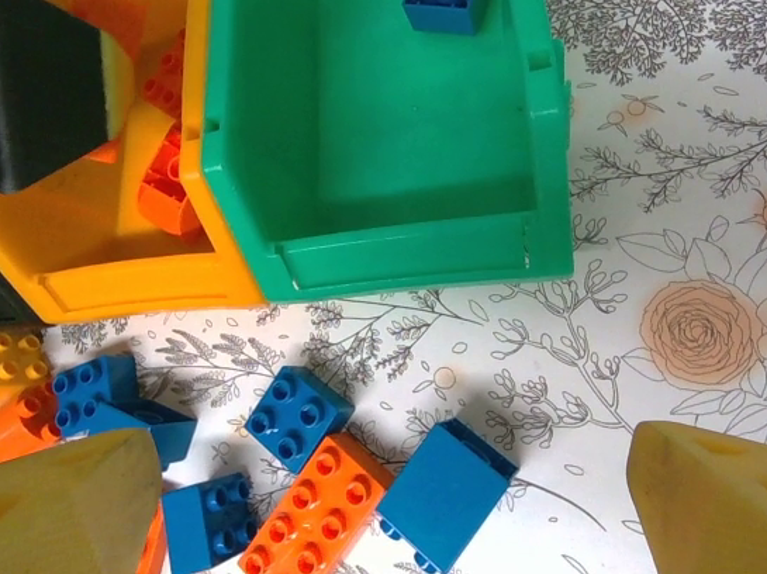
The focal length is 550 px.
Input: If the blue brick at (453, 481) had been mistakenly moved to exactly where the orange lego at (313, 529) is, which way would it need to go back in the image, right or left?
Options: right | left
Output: right
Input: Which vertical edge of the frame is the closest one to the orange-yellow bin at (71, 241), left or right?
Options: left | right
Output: left
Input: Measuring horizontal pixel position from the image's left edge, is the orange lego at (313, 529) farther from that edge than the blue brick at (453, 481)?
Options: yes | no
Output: no
